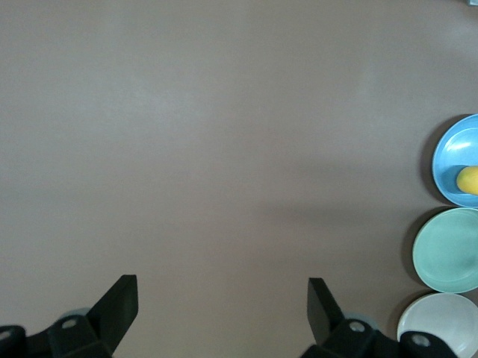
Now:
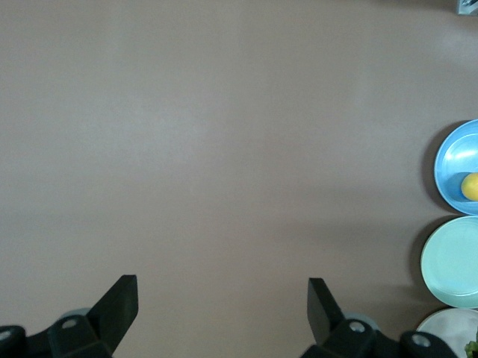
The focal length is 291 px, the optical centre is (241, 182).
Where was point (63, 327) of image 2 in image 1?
on the gripper
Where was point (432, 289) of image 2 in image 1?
[421, 275]
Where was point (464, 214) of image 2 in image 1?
[457, 205]
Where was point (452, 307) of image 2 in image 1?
[438, 292]
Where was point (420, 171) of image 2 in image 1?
[419, 163]
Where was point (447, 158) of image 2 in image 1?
[445, 151]
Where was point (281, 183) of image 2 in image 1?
[283, 171]
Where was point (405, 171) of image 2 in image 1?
[405, 163]
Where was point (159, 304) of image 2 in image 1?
[159, 286]
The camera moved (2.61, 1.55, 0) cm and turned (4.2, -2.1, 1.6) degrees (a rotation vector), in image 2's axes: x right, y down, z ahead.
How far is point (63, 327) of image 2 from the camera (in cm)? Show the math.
In image 1: it moves with the camera, so can't triangulate
Depth by eye ≈ 10.1 cm
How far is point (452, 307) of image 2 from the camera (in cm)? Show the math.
In image 1: (438, 292)
Lens distortion: small
Corrected for the turn = (438, 292) rotated by (-4.2, 2.1, -1.6) degrees = (464, 314)
Disparity in x = 464 - 452 = 12 px
Pixels from centre = 464 - 241 = 223 px
Depth = (focal length * move right - pixels from centre * move ahead) / disparity = (291 * 2.61 - 223 * 0) / 12 = (759.51 - 0) / 12 = 759.51 / 12 = 63.3 cm
